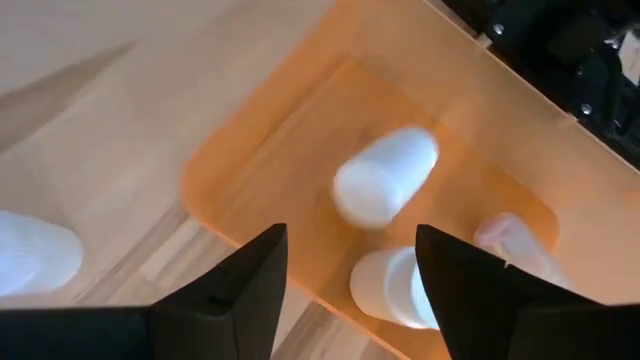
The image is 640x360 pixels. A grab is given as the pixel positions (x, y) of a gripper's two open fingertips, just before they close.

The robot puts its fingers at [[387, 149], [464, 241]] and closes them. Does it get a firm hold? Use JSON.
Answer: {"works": false, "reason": "finger_hits_object"}

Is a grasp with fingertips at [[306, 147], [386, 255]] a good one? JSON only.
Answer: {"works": false, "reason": "blocked"}

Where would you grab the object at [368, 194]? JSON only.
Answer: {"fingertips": [[351, 139], [415, 206]]}

